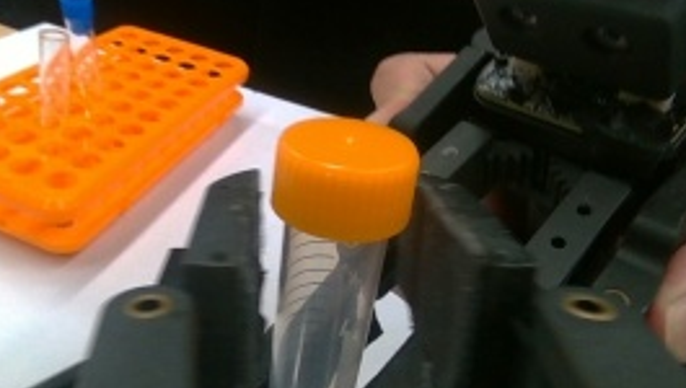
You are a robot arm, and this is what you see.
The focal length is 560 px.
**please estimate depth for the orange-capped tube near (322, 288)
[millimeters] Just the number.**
79

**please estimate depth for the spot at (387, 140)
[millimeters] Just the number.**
82

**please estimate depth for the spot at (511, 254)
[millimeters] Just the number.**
74

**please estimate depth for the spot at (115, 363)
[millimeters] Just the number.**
58

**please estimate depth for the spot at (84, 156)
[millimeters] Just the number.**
306

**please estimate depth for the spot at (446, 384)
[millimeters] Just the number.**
80

